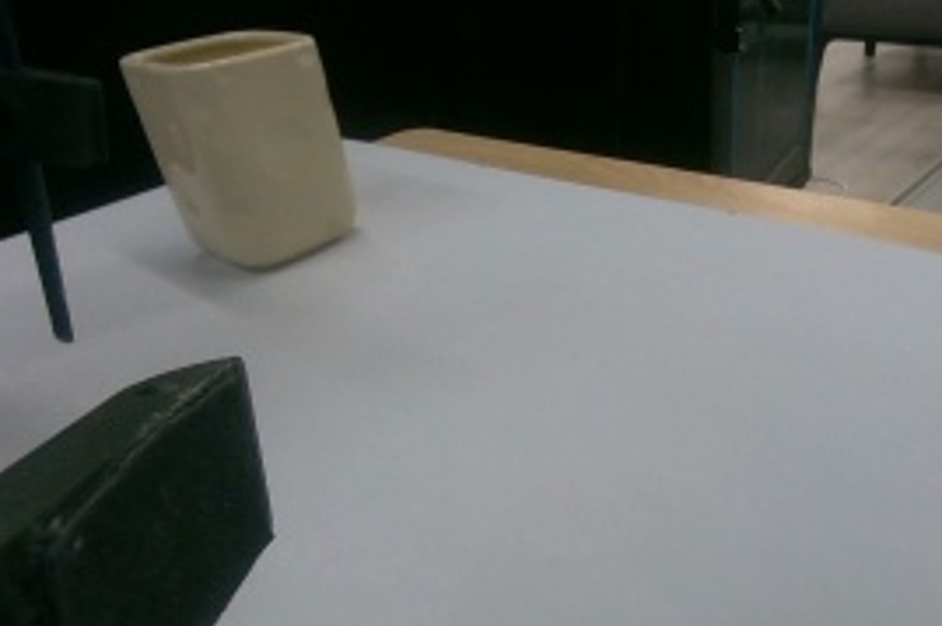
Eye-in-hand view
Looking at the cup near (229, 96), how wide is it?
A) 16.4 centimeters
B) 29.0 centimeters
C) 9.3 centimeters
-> C) 9.3 centimeters
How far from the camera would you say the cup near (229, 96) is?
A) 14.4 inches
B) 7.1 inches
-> A) 14.4 inches
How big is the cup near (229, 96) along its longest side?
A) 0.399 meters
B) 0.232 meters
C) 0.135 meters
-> C) 0.135 meters
